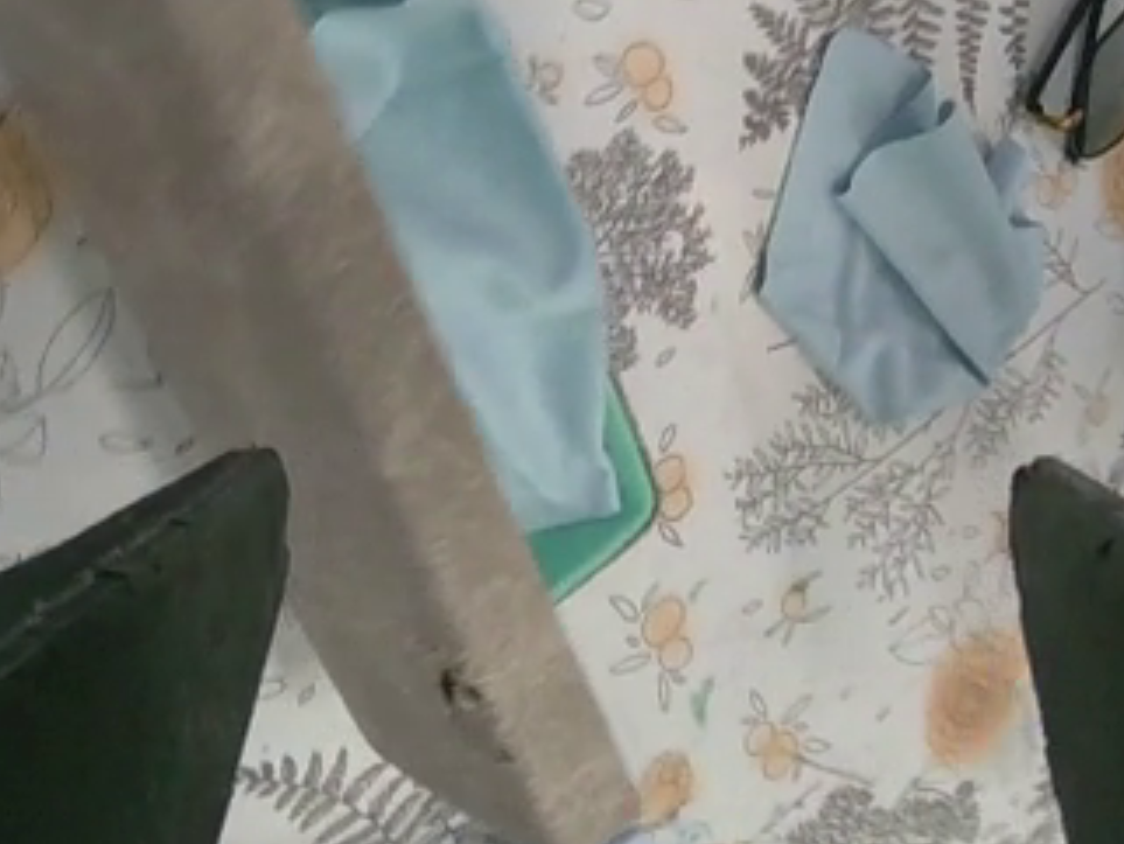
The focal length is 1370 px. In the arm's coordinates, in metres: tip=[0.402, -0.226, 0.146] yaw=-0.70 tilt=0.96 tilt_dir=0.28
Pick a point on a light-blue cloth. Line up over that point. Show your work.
Light-blue cloth: pixel (905, 253)
Going straight down, the gripper lands at: (418, 406)
Error right in the picture: about 0.180 m
Error up in the picture: about 0.009 m
Picture right, in the arm's axes = (cos(yaw), sin(yaw)) = (cos(-0.70), sin(-0.70)) = (0.765, -0.644)
Picture up, in the arm's axes = (-sin(yaw), cos(yaw)) = (0.644, 0.765)
Move = error right * picture right + error up * picture up = 0.180 * (0.765, -0.644) + 0.009 * (0.644, 0.765) = (0.143, -0.109) m
New position = tip + move = (0.402, -0.226) + (0.143, -0.109) = (0.545, -0.335) m
Length of the move = sqrt(0.143^2 + (-0.109)^2) = 0.180 m
Already lined up (within 0.02 m)? 0.180 >= 0.02, so no
